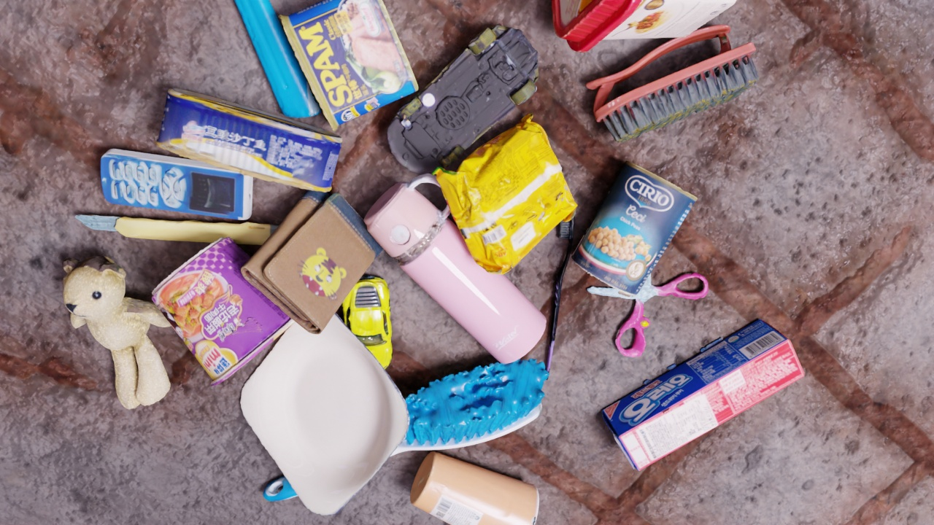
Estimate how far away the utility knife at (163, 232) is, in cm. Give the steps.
Edge pixels: (84, 224), (271, 235)
Real span across the view: about 17.1 cm
Span in the image = sqrt((271 - 84)^2 + (235 - 224)^2) = 187 px
Focal length: about 670 px
Distance from the camera = focal length * real span / span in the image = 670 * 17.1 / 187 = 61.3 cm
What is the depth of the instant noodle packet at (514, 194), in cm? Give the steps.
Edge pixels: (457, 227), (560, 165)
Real span across the view: about 10.9 cm
Span in the image = sqrt((560 - 457)^2 + (227 - 165)^2) = 120 px
Distance from the camera = focal length * real span / span in the image = 670 * 10.9 / 120 = 60.9 cm
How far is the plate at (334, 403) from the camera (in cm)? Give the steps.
Edge pixels: (269, 351), (376, 473)
Real span across the view: about 15.7 cm
Span in the image = sqrt((376 - 269)^2 + (473 - 351)^2) = 162 px
Distance from the camera = focal length * real span / span in the image = 670 * 15.7 / 162 = 64.9 cm
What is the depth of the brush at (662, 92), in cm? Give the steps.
Edge pixels: (593, 113), (755, 47)
Real span across the view: about 16.0 cm
Span in the image = sqrt((755 - 593)^2 + (113 - 47)^2) = 175 px
Distance from the camera = focal length * real span / span in the image = 670 * 16.0 / 175 = 61.3 cm
